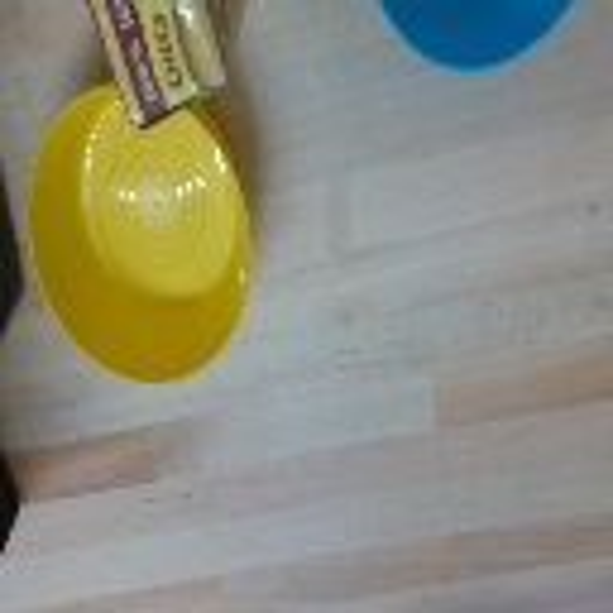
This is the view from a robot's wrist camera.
Operator: Where in the image do you see the yellow bowl, and how far from the camera (in centimetres)?
Robot: (141, 227), 36.2 cm
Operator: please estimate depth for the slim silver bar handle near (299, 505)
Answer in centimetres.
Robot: I can't answer that: there isn't a slim silver bar handle in the photo.
Operator: Point to the patterned snack box, then give the depth in centimetres.
Robot: (165, 50), 21.8 cm
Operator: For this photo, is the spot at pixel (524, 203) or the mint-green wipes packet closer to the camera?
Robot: I can't see the mint-green wipes packet here.
